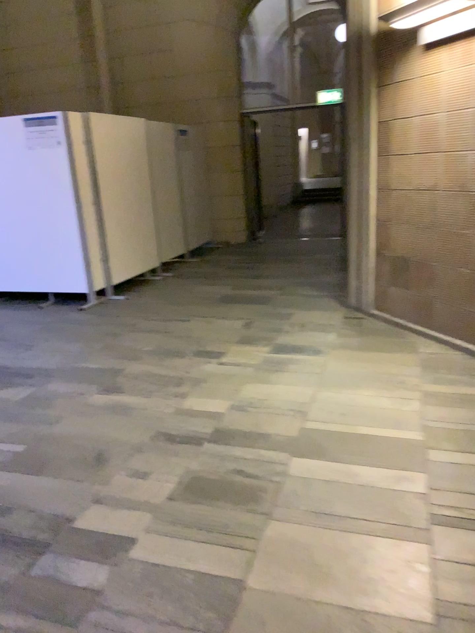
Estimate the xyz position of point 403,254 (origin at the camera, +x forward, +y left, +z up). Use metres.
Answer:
(4.13, -1.31, 0.43)

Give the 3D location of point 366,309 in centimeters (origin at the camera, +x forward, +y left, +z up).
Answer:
(467, -115, 0)

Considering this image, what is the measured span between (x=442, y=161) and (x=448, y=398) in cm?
164

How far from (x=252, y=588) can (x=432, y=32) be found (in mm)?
3459

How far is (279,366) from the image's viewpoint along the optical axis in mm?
3621

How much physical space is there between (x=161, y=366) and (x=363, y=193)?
2.18 metres

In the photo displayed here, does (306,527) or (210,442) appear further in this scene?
(210,442)

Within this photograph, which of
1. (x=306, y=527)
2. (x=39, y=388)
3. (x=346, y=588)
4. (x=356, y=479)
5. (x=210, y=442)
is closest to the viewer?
(x=346, y=588)

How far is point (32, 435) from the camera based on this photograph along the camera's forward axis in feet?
9.43

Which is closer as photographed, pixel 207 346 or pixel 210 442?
pixel 210 442

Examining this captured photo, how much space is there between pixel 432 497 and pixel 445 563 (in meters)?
0.37

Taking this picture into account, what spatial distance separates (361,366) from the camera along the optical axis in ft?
11.6

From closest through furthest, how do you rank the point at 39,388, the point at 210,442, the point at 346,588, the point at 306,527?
the point at 346,588
the point at 306,527
the point at 210,442
the point at 39,388

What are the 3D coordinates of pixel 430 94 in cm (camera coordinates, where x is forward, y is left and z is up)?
(360, -132, 147)

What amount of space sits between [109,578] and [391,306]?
3.23m

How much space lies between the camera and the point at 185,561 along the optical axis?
6.12 feet

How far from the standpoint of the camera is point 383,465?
238 cm

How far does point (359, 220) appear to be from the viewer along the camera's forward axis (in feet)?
14.8

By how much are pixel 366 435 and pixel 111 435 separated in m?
1.33

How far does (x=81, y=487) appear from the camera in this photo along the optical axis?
2.36 meters

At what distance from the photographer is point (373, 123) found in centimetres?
416

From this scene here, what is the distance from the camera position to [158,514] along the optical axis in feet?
6.99

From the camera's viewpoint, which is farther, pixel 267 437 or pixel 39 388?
pixel 39 388
